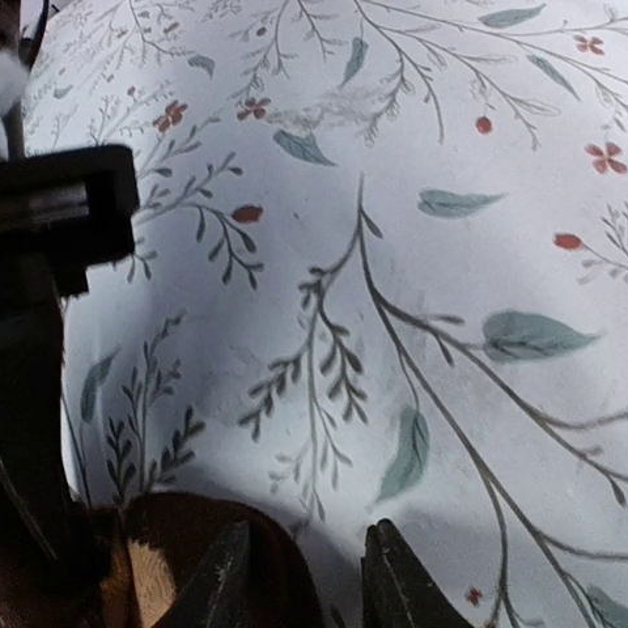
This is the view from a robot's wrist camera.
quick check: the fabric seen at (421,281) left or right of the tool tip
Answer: right
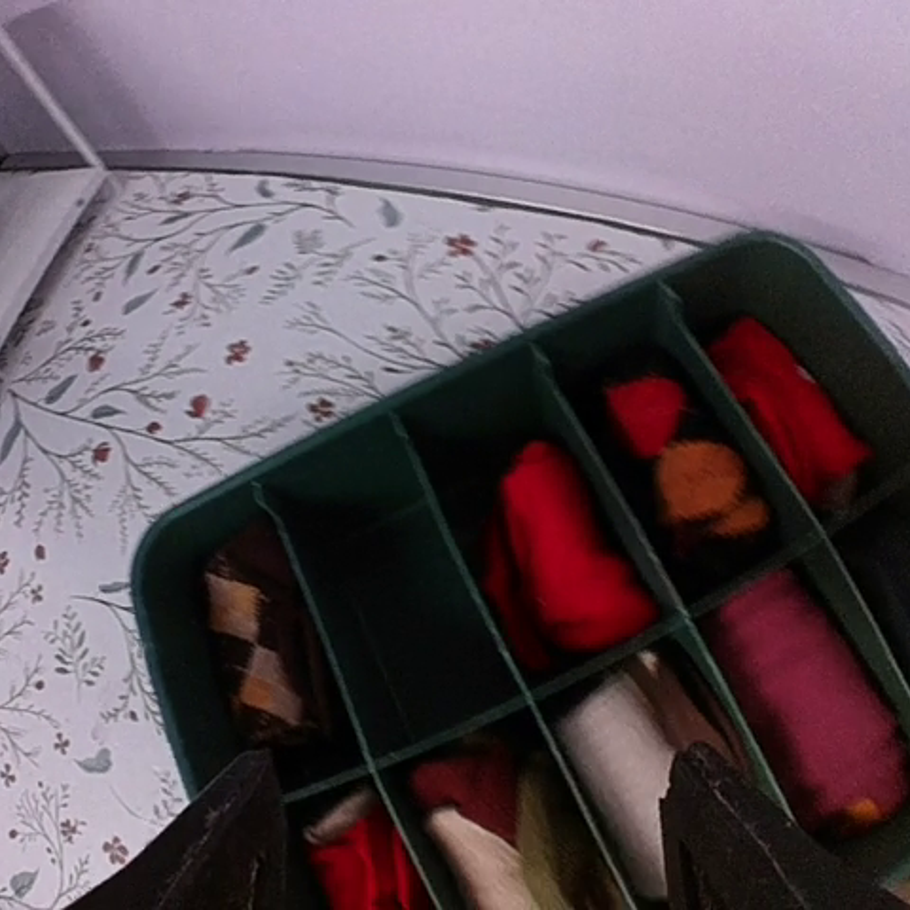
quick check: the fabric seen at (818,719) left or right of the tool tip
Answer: right
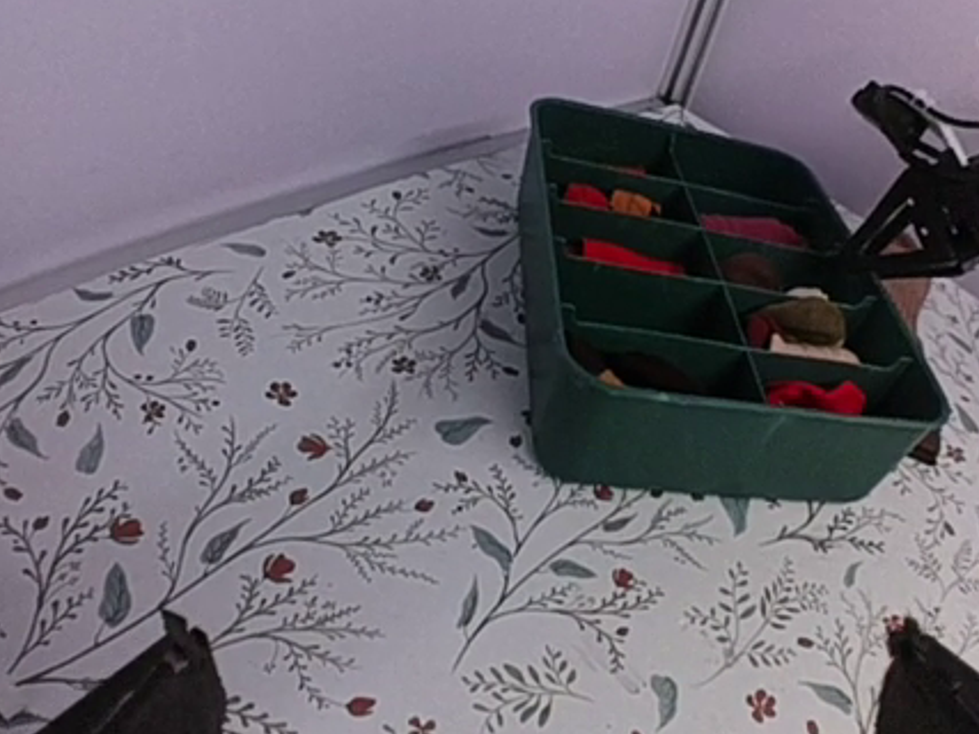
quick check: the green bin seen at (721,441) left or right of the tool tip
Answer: right
